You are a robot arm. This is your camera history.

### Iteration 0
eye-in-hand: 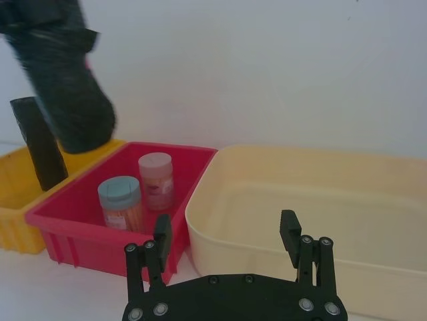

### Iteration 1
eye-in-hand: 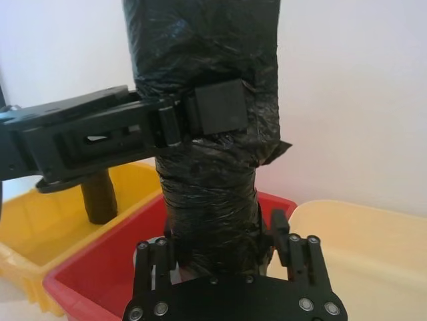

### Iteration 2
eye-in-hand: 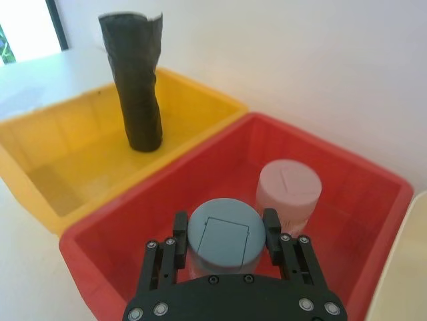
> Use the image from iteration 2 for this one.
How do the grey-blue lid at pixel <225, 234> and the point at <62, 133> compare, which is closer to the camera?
Between the grey-blue lid at pixel <225, 234> and the point at <62, 133>, the lens is nearest to the grey-blue lid at pixel <225, 234>.
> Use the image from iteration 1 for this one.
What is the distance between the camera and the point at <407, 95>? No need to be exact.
Looking through the camera, the point at <407, 95> is about 28 centimetres away.
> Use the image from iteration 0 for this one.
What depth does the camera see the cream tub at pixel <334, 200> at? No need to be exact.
The cream tub at pixel <334, 200> appears at a camera distance of 40 centimetres.
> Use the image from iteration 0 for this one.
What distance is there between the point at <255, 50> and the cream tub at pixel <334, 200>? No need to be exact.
The cream tub at pixel <334, 200> lies at a distance from the point at <255, 50> of about 26 centimetres.
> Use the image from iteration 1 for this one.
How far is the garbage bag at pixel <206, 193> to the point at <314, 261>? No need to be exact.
Taking depth into account, the garbage bag at pixel <206, 193> and the point at <314, 261> are 6 centimetres apart.
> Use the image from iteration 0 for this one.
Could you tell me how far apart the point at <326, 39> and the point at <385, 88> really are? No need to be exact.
The estimated distance from the point at <385, 88> to the point at <326, 39> is 11 centimetres.
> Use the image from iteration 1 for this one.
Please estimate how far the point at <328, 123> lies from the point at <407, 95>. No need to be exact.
The straight-line distance between the point at <328, 123> and the point at <407, 95> is 8 centimetres.
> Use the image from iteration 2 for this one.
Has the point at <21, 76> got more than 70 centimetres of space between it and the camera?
No.
